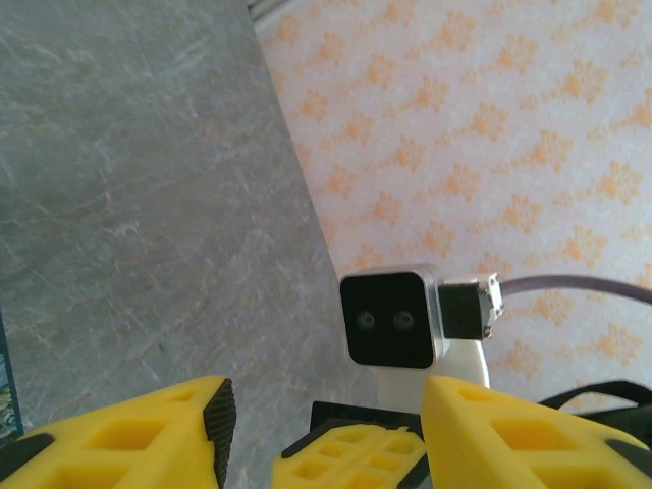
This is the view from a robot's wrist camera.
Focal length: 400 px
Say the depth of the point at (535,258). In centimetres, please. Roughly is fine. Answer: roughly 58 centimetres
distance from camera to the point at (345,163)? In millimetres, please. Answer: roughly 683 millimetres
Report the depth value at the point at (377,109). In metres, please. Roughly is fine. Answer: roughly 0.65 metres
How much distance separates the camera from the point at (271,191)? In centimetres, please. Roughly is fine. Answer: roughly 55 centimetres
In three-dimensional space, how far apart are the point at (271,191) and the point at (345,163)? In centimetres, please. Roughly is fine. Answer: roughly 19 centimetres
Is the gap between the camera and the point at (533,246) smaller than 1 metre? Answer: yes
